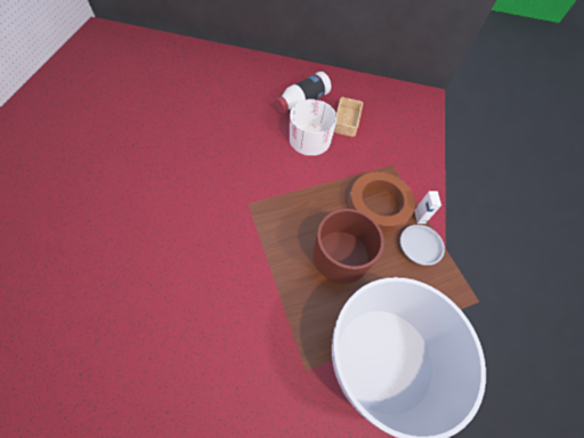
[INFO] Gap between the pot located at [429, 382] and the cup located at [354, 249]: 30 millimetres
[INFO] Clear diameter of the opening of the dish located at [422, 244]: 69 millimetres
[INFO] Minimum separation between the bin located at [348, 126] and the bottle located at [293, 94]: 35 millimetres
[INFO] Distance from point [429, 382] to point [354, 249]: 217 millimetres
